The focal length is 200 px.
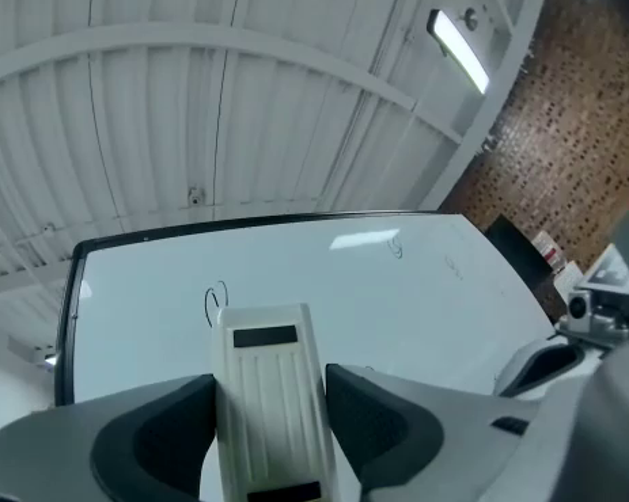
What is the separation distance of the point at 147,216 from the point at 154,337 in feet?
5.07

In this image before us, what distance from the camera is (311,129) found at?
4.892 ft

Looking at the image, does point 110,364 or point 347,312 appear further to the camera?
point 347,312

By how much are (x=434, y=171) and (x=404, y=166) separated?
2.363 feet

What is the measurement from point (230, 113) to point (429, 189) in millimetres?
2782

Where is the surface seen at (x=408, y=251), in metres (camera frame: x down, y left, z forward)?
(-0.001, -0.183, 0.400)

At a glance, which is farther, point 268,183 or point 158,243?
point 268,183

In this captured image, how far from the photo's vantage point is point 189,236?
233 millimetres

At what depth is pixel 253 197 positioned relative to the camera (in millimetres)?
1640

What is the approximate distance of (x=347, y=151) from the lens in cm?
182.9

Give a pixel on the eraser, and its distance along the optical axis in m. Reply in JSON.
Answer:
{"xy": [269, 418], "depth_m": 0.068}

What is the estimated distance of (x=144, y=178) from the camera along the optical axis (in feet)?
3.37

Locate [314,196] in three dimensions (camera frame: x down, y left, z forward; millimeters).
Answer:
(-541, -8, 2020)

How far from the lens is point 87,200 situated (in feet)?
2.71

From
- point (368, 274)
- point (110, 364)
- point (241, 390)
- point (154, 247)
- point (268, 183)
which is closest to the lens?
point (241, 390)

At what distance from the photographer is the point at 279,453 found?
0.198ft

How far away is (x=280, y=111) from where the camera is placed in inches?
49.83

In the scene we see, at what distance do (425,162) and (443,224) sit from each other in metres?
2.51
